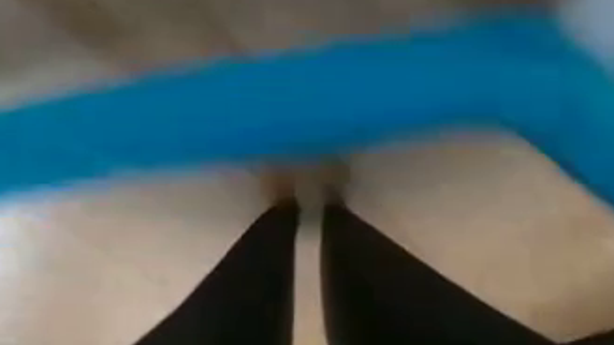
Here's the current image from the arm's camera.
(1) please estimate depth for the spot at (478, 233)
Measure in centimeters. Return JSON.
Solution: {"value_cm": 11.9}
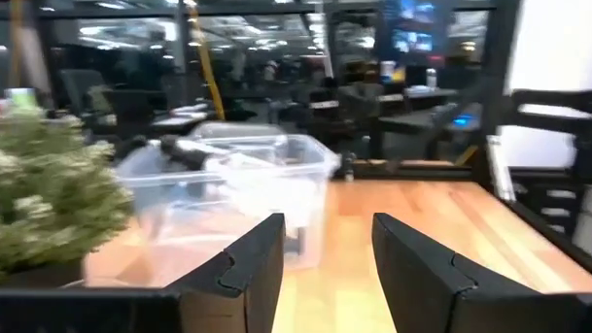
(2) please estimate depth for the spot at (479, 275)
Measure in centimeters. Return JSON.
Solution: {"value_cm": 6.3}
